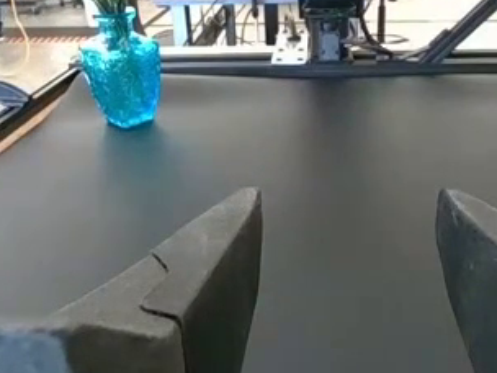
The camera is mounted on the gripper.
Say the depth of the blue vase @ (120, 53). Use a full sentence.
From where the picture was taken, the blue vase @ (120, 53) is about 581 millimetres away.
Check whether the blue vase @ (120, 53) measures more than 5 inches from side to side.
no
